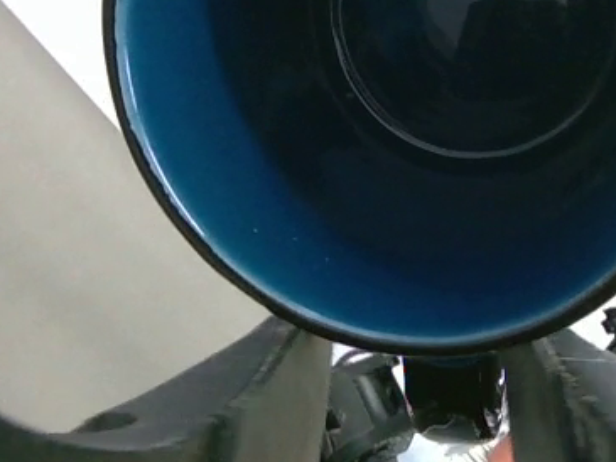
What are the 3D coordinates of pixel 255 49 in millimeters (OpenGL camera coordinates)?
(-10, 35, -130)

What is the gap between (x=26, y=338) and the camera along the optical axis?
48.6cm

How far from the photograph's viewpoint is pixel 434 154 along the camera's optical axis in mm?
152

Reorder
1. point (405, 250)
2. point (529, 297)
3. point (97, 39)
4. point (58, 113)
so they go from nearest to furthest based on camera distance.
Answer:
point (529, 297)
point (405, 250)
point (58, 113)
point (97, 39)

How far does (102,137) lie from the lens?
2.349ft

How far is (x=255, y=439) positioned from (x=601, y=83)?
4.18 inches

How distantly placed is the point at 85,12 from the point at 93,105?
11.1 cm

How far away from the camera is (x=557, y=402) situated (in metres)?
0.08

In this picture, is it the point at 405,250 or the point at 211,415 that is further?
the point at 405,250

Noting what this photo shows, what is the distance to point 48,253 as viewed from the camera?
1.809ft

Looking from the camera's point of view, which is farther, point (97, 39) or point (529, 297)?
point (97, 39)

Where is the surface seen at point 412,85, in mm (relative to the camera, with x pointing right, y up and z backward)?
(25, 34, -153)

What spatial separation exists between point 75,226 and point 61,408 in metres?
0.18

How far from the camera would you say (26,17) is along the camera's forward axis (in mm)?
739

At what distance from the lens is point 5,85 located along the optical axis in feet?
2.11

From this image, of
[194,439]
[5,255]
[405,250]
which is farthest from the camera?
[5,255]

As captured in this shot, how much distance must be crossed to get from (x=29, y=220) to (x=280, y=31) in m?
0.47

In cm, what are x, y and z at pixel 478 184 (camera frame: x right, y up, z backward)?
(3.9, 1.1, -14.6)

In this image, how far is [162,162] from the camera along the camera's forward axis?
107mm

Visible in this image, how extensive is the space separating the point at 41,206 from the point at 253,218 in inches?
20.03

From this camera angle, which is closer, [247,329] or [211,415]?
[211,415]

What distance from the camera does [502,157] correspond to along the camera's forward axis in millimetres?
148

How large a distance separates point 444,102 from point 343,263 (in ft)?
0.18
